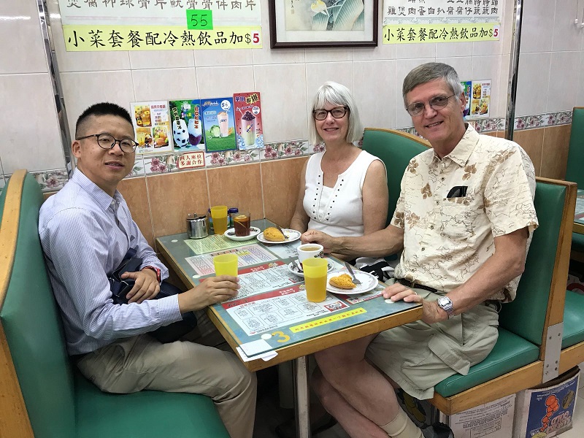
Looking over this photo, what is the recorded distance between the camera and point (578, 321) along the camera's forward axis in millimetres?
1755

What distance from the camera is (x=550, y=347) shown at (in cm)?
160

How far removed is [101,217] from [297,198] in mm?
1205

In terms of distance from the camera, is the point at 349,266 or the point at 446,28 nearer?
the point at 349,266

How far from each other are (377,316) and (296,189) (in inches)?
50.5

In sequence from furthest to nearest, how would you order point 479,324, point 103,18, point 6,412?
point 103,18 > point 479,324 > point 6,412

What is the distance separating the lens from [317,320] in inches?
48.4

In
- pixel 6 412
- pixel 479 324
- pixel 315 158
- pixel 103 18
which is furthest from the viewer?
pixel 315 158

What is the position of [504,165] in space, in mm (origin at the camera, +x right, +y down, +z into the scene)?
(670, -170, 1420)

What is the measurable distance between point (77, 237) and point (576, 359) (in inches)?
71.5

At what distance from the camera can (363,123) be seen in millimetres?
2521

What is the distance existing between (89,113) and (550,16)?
9.59ft

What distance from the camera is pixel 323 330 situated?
118 centimetres

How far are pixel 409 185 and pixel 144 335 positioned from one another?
1.12 metres

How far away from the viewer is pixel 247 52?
2.16 m

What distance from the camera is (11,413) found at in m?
0.78

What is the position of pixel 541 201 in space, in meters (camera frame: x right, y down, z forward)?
(0.83, -0.06, 1.50)

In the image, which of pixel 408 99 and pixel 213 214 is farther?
pixel 213 214

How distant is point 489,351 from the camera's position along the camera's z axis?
5.00 feet

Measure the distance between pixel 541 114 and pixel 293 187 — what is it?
6.22 feet

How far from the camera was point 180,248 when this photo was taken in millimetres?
1930

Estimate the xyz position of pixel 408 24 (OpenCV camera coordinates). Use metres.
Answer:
(0.65, -1.09, 2.52)
